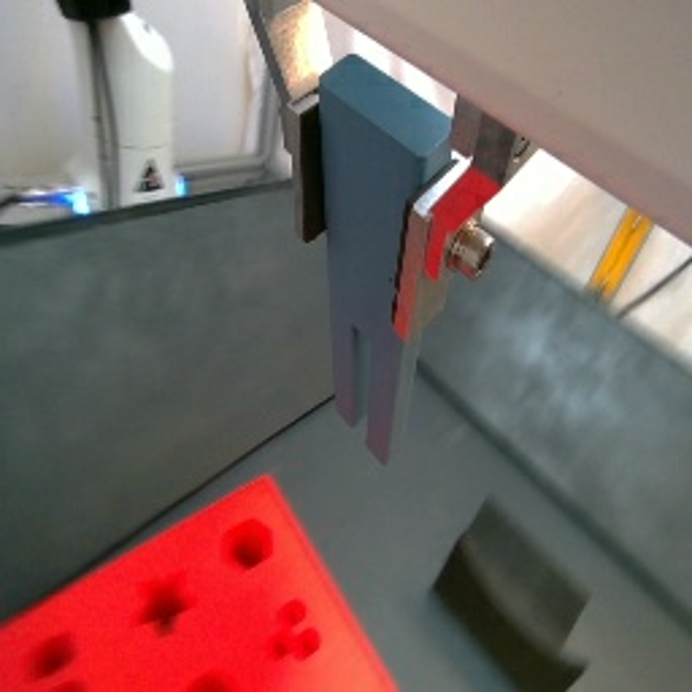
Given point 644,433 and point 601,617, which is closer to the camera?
point 601,617

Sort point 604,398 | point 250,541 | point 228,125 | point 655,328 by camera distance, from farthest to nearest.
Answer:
point 228,125
point 655,328
point 604,398
point 250,541

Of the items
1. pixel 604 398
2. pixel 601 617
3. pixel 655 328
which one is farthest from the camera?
pixel 655 328

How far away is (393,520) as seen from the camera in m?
0.468

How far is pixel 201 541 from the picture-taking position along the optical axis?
343 millimetres

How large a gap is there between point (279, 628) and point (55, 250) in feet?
0.971

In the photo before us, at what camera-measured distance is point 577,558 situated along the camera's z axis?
50.1 centimetres

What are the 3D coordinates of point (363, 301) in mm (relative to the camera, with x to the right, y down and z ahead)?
(10, -14, 165)

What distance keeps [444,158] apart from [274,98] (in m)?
0.993

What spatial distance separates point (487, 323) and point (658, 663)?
354mm

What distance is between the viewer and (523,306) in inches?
24.49

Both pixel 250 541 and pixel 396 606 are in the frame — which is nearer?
pixel 250 541

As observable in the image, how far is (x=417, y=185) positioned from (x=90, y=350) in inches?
13.69

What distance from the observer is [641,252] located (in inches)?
24.79

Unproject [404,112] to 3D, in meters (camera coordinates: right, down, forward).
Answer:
(0.018, -0.049, 0.116)

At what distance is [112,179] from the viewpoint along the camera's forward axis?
1.808ft

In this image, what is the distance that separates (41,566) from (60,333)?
0.460 ft

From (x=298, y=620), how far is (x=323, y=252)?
0.344 metres

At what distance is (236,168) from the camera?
980mm

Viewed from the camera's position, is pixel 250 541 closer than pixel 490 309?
Yes

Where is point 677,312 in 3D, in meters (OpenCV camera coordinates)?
(0.495, -0.040, 0.611)

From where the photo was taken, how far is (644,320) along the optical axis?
640 millimetres

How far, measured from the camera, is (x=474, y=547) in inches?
18.33
